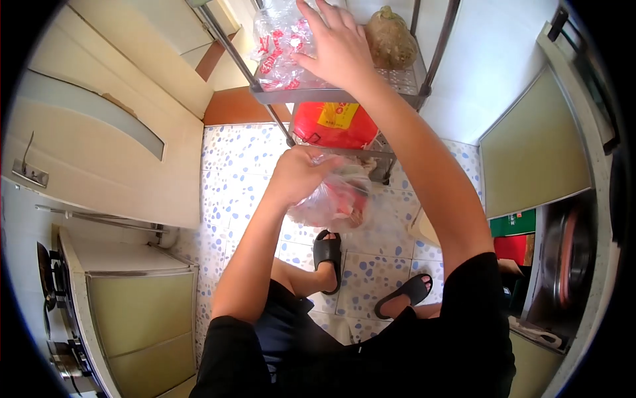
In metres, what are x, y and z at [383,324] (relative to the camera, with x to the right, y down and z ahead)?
(0.312, 0.575, 0.737)

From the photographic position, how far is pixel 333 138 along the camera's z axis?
622 millimetres

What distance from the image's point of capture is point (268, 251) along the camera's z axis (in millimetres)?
306

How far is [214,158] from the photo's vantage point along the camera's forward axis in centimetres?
111.0

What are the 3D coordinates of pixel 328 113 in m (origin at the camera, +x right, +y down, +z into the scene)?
(0.053, -0.272, 0.647)

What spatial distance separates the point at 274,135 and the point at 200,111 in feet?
1.945

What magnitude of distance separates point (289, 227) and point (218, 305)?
0.642m

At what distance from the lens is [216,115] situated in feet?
3.850

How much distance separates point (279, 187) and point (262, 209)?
0.136 feet

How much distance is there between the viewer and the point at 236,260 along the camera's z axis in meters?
0.294

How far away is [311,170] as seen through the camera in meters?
0.314

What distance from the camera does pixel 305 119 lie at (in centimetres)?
62.9

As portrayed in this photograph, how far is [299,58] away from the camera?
0.271 meters

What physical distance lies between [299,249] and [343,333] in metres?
0.423

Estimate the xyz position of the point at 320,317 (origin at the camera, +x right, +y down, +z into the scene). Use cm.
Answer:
(3.4, 54.2, 78.4)

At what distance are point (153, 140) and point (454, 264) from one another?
45.37 inches

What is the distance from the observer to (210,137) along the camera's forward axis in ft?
3.761
